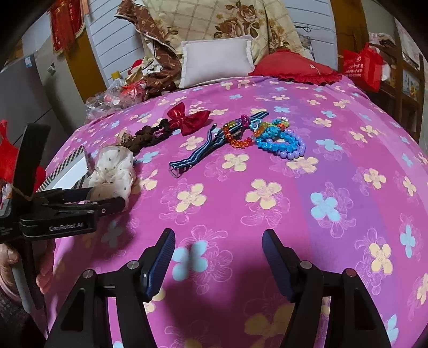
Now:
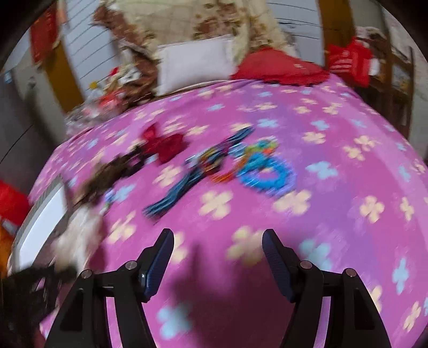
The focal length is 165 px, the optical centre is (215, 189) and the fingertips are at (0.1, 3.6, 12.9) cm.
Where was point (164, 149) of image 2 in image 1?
[187, 124]
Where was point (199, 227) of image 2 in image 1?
[221, 178]
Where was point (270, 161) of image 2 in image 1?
[284, 133]
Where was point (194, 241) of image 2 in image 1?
[215, 190]
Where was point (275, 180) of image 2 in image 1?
[287, 146]
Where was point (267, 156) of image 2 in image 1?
[281, 129]
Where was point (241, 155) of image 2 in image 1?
[258, 127]
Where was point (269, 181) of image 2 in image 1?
[283, 146]
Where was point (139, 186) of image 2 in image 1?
[163, 152]
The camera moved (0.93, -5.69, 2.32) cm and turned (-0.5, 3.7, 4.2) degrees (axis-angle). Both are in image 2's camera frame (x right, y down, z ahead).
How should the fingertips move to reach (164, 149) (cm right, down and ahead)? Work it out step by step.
Same point in image 1: (187, 124)
Lens distortion: too large to triangulate
Depth by eye ≈ 27.1 cm
Right of the camera ≈ -8.9 cm
Down from the camera ≈ -6.9 cm
Offset = (right, down, depth) − fingertips = (-8.9, -6.9, 27.1) − (0.1, 3.6, 12.9) = (-9.0, -10.5, 14.2) cm
Between the fingers? no
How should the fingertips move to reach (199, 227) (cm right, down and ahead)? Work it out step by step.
Same point in image 1: (221, 178)
Lens distortion: small
Corrected for the turn = (221, 178) rotated by (0.5, -3.7, -4.2) degrees = (209, 177)
Parallax in y = 177 − 227 = -50 px
Pixels from centre = 177 − 189 = -12 px
Depth = (focal length × move down − pixels from centre × move ahead) / parallax = (165 × (-5.69) − (-12) × 2.32) / (-50) = (-938.85 − (-27.84)) / (-50) = -911.01 / (-50) = 18.2 cm
Right of the camera = (x − centre x) × depth / focal length = (199 − 215) × 18.2 / 165 = -1.8 cm
Down from the camera = (y − centre y) × depth / focal length = (227 − 189) × 18.2 / 165 = 4.2 cm
Offset = (right, down, depth) − fingertips = (-1.8, 4.2, 18.2) − (0.1, 3.6, 12.9) = (-1.9, 0.6, 5.3) cm
Between the fingers? no
